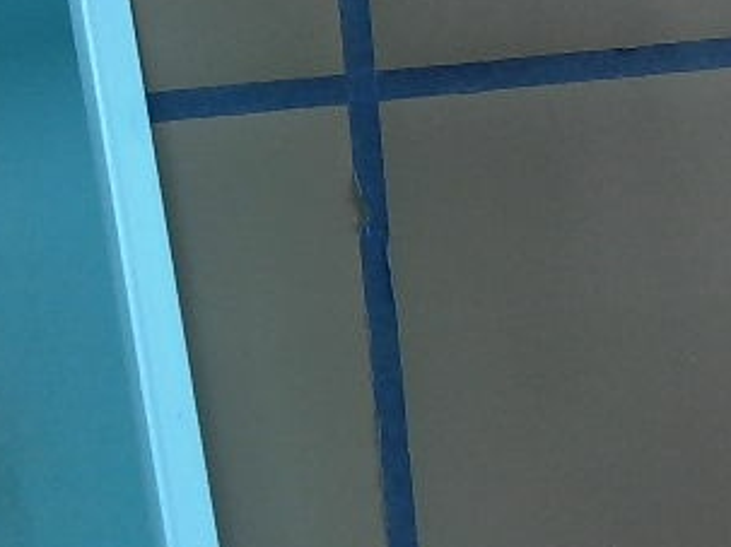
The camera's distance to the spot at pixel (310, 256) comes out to 37 cm.
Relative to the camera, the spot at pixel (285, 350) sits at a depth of 38 cm.
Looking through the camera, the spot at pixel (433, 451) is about 38 cm away.
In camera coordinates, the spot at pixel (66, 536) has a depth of 38 cm.
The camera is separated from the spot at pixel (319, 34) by 37 cm.
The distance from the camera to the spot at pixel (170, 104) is 37 cm.
